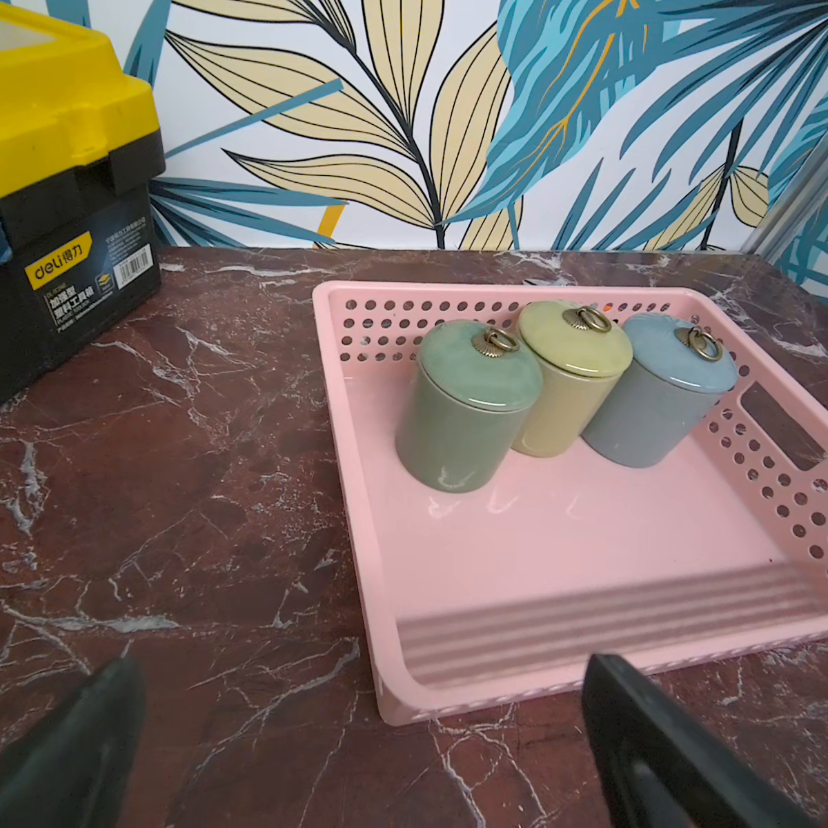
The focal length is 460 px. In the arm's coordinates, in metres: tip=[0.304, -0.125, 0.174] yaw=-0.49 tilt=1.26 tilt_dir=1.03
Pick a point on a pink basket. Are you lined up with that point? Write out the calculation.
Pink basket: pixel (416, 698)
Spot straight below the gripper: (299, 801)
Offset right in the image ~ 0.034 m
Offset up in the image ~ 0.018 m
Image right, in the arm's axes = (cos(yaw), sin(yaw)) = (cos(-0.49), sin(-0.49)) = (0.882, -0.471)
Image up, in the arm's axes = (-sin(yaw), cos(yaw)) = (0.471, 0.882)
Move = offset right * image right + offset up * image up = 0.034 * (0.882, -0.471) + 0.018 * (0.471, 0.882) = (0.038, 0.000) m
New position = tip + move = (0.304, -0.125) + (0.038, 0.000) = (0.342, -0.125) m
Length of the move = sqrt(0.038**2 + 0.000**2) = 0.038 m
Lined up (within 0.02 m)? 0.038 >= 0.02, so no
